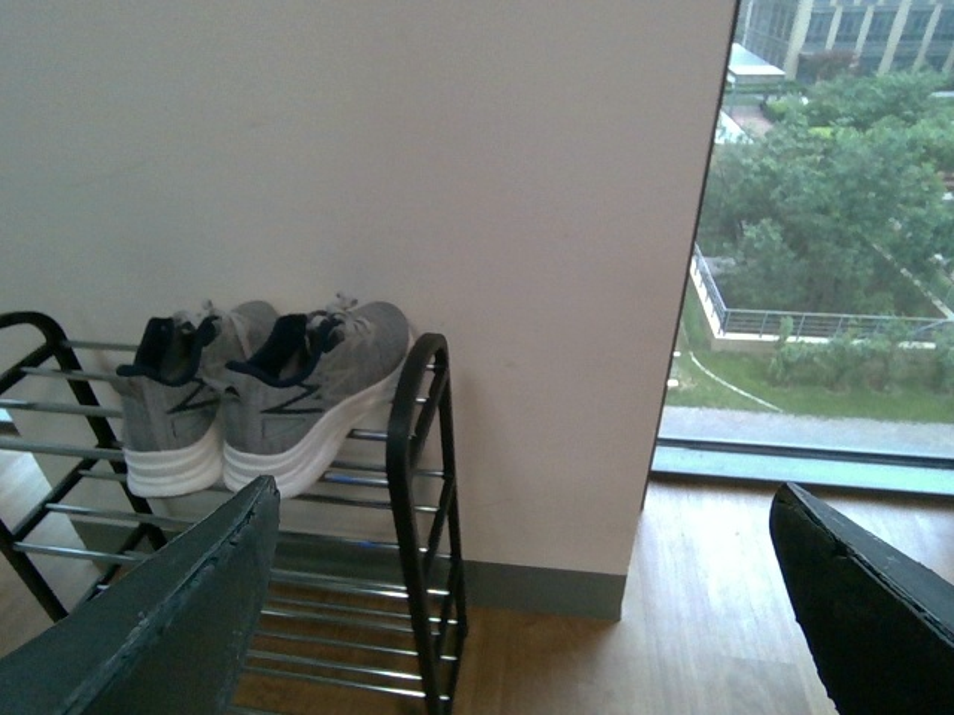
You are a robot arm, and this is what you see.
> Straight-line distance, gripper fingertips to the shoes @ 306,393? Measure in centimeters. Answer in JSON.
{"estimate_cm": 40.3}
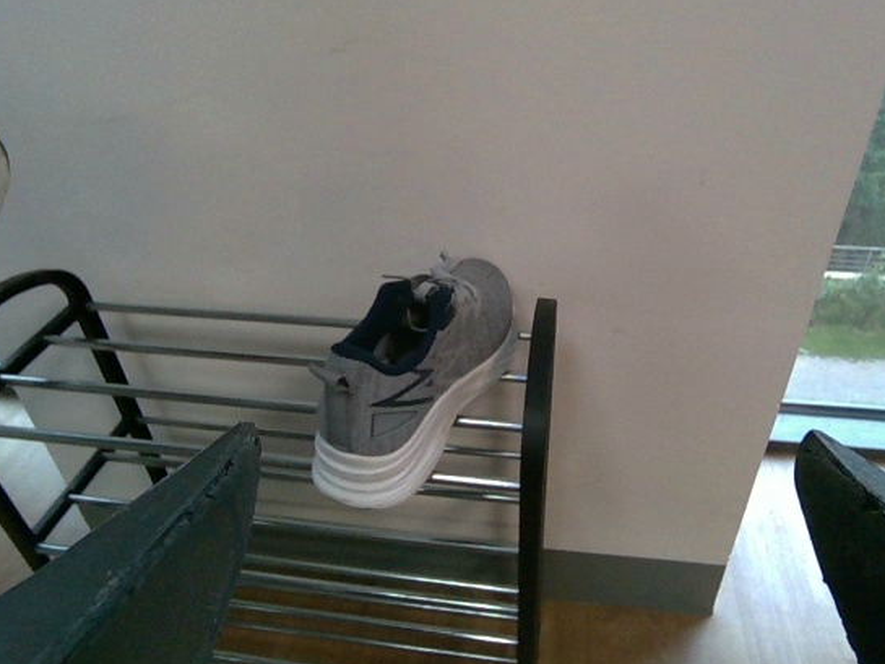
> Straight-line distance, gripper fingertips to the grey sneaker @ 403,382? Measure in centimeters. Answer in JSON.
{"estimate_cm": 34.7}
